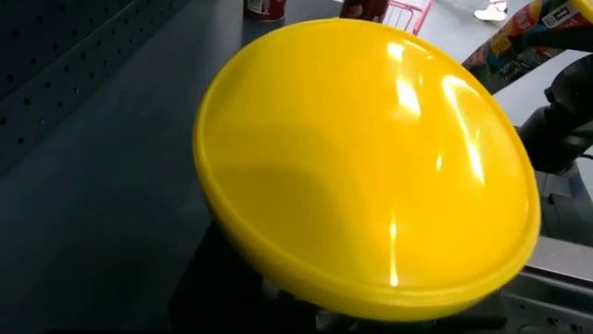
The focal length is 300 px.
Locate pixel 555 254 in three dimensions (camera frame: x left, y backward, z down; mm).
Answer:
(-329, -382, 104)

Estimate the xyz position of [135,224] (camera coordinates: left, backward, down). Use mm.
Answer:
(134, -254, 44)

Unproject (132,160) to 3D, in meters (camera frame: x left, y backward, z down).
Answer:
(0.157, -0.291, -0.011)

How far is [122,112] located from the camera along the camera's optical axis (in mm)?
326

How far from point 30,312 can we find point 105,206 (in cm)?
8.6

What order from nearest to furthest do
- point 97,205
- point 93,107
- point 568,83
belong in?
point 97,205
point 93,107
point 568,83

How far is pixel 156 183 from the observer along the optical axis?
280 mm

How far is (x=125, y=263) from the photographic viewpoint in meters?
0.236

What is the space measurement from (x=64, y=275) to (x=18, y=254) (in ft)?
0.133

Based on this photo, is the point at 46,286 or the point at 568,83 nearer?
the point at 46,286

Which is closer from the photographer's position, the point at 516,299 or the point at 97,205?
the point at 97,205

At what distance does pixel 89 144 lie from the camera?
11.63 inches

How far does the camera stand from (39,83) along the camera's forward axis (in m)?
0.271

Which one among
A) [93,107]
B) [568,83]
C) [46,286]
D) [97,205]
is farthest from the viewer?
[568,83]

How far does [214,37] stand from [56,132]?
0.237m

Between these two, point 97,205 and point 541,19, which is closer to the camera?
point 97,205

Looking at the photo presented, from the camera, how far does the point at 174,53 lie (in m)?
0.400

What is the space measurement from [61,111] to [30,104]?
0.115ft

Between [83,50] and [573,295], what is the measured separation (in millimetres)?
610

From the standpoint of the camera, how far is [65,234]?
242mm

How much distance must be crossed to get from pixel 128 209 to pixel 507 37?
0.458 metres

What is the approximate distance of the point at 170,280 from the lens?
233 millimetres

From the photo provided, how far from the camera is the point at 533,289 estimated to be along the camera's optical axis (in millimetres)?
354
